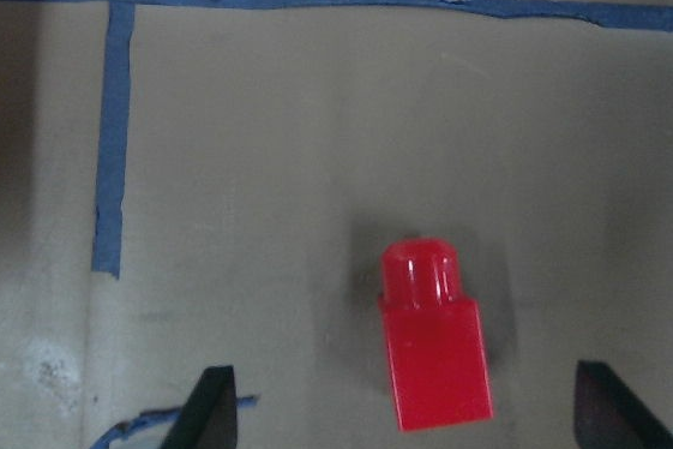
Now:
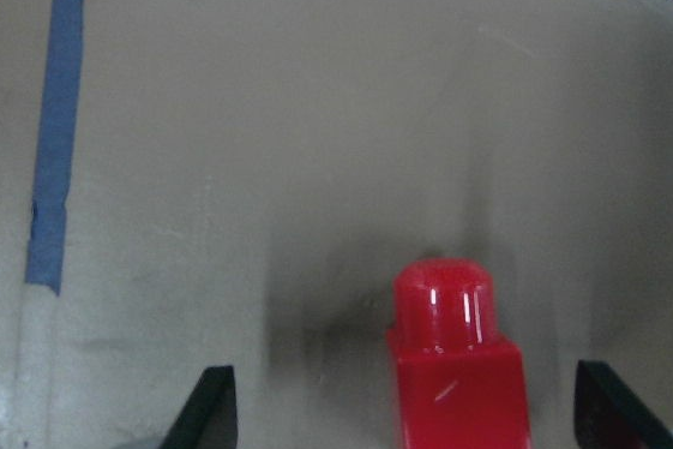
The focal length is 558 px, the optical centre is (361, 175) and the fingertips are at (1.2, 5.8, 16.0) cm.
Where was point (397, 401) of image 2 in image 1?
[386, 350]
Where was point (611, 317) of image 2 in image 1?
[555, 282]
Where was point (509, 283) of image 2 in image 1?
[472, 256]
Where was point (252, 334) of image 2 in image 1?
[272, 304]
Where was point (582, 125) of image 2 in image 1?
[527, 129]
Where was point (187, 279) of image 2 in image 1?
[219, 263]
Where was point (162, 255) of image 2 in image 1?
[198, 244]
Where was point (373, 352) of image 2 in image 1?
[368, 315]
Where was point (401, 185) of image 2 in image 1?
[385, 182]
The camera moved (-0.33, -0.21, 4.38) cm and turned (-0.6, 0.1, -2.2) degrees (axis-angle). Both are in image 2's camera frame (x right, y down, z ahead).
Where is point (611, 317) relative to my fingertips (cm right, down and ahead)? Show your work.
In image 1: (555, 282)
Lens distortion: small
Without the rotation = (555, 282) rotated by (0.6, -0.1, 2.2) degrees = (549, 283)
Disparity in x = 549 - 611 = -62 px
Pixels from centre = 549 - 361 = 188 px
Depth = (focal length × move right - pixels from centre × move ahead) / disparity = (558 × (-0.33) - 188 × 4.38) / (-62) = (-184.14 - 823.44) / (-62) = -1007.58 / (-62) = 16.3 cm
Right of the camera = (x - centre x) × depth / focal length = (611 - 361) × 16.3 / 558 = 7.3 cm
Down from the camera = (y - centre y) × depth / focal length = (317 - 175) × 16.3 / 558 = 4.1 cm
From the fingertips = (right, down, depth) - fingertips = (7.3, 4.1, 16.3) - (1.2, 5.8, 16.0) = (6.1, -1.7, 0.3) cm
If I closed now, would that point be between the fingertips? no
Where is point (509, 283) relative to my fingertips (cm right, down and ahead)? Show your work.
In image 1: (472, 256)
Lens distortion: small
Without the rotation = (472, 256) rotated by (0.6, -0.1, 2.2) degrees = (468, 254)
Disparity in x = 468 - 509 = -41 px
Pixels from centre = 468 - 361 = 107 px
Depth = (focal length × move right - pixels from centre × move ahead) / disparity = (558 × (-0.33) - 107 × 4.38) / (-41) = (-184.14 - 468.66) / (-41) = -652.8 / (-41) = 15.9 cm
Right of the camera = (x - centre x) × depth / focal length = (509 - 361) × 15.9 / 558 = 4.2 cm
Down from the camera = (y - centre y) × depth / focal length = (283 - 175) × 15.9 / 558 = 3.1 cm
From the fingertips = (right, down, depth) - fingertips = (4.2, 3.1, 15.9) - (1.2, 5.8, 16.0) = (3.0, -2.7, -0.1) cm
If I closed now, would that point be between the fingertips? no
